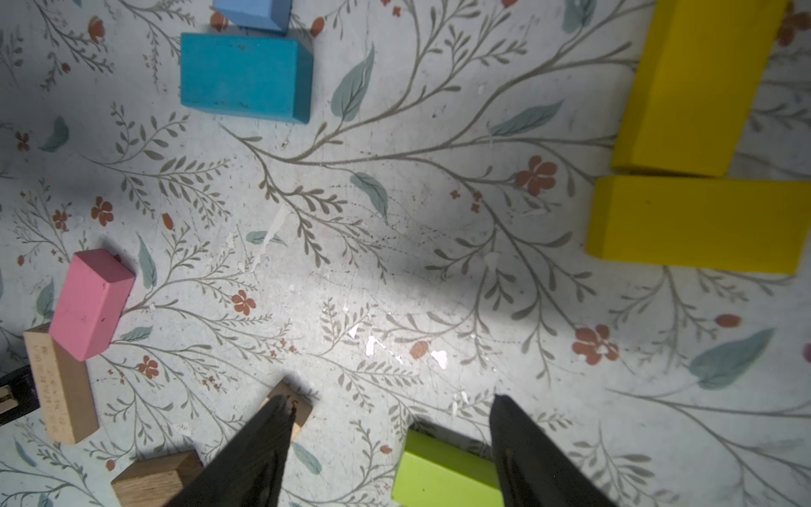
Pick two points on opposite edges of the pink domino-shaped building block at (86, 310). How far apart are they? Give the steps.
Actual span ≈ 6.3 cm
Edges: (70, 353), (109, 253)
Span in pixels = sqrt((109 - 70)^2 + (353 - 253)^2) = 107 px
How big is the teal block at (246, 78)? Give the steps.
Actual span ≈ 6.2 cm
Edges: (180, 74), (311, 82)
Span in pixels = sqrt((311 - 180)^2 + (82 - 74)^2) = 131 px
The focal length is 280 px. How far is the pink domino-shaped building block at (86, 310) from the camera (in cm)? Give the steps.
Depth = focal length * actual span / span in pixels = 280 * 6.3 / 107 = 16.5 cm
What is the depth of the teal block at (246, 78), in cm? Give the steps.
Depth = focal length * actual span / span in pixels = 280 * 6.2 / 131 = 13.3 cm
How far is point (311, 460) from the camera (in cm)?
17.1
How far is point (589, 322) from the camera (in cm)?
12.8
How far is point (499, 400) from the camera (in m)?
0.09
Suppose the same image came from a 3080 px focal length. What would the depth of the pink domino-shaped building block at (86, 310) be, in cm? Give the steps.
Depth = focal length * actual span / span in pixels = 3080 * 6.3 / 107 = 181.3 cm
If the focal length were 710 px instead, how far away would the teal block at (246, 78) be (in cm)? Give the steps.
Depth = focal length * actual span / span in pixels = 710 * 6.2 / 131 = 33.6 cm
